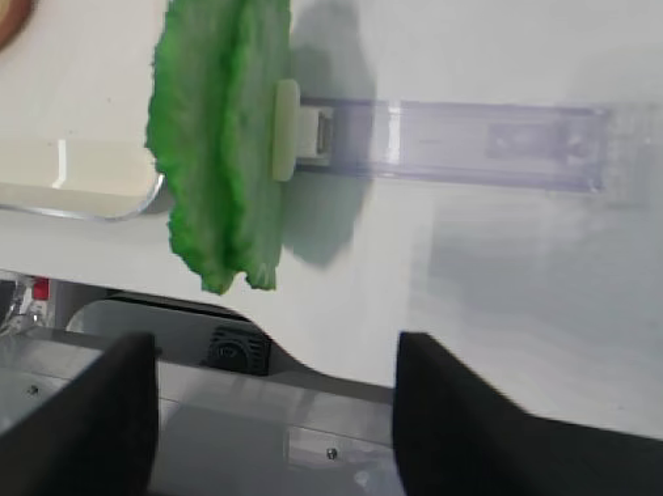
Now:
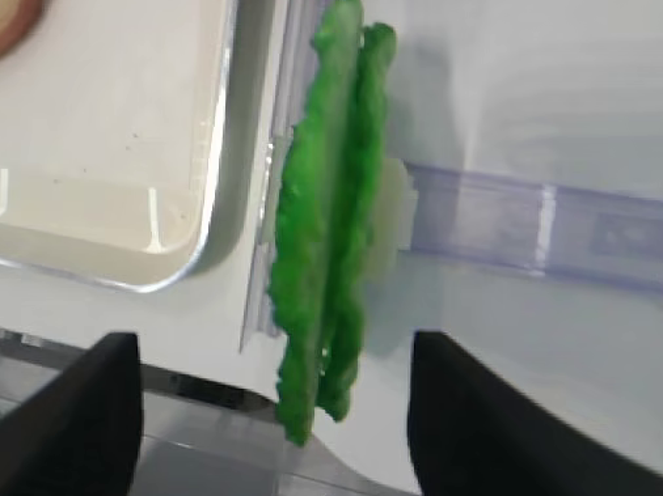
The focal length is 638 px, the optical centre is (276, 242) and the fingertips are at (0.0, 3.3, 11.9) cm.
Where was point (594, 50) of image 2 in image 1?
out of view
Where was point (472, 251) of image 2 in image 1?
[383, 166]
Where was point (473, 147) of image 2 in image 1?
[382, 80]
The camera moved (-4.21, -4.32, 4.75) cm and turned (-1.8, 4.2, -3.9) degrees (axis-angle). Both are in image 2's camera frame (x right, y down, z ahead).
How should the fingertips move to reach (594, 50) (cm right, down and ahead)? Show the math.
In image 1: out of view, so can't triangulate
Depth ~ 22.4 cm
Right of the camera ~ 11.0 cm
Down from the camera ~ -6.7 cm
From the fingertips = (right, down, depth) - fingertips = (11.0, -6.7, 22.4) - (0.0, 3.3, 11.9) = (11.0, -10.0, 10.5) cm
Between the fingers? no
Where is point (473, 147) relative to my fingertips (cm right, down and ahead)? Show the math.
In image 1: (382, 80)
Lens distortion: small
Without the rotation = (382, 80) rotated by (1.8, -4.2, 3.9) degrees = (347, 66)
Disparity in x = 347 - 473 = -126 px
Pixels from centre = 347 - 276 = 71 px
Depth = (focal length * move right - pixels from centre * move ahead) / disparity = (638 * (-4.21) - 71 * 4.75) / (-126) = (-2685.98 - 337.25) / (-126) = -3023.23 / (-126) = 24.0 cm
Right of the camera = (x - centre x) * depth / focal length = (473 - 276) * 24.0 / 638 = 7.4 cm
Down from the camera = (y - centre y) * depth / focal length = (147 - 242) * 24.0 / 638 = -3.6 cm
From the fingertips = (right, down, depth) - fingertips = (7.4, -3.6, 24.0) - (0.0, 3.3, 11.9) = (7.4, -6.9, 12.1) cm
Between the fingers? no
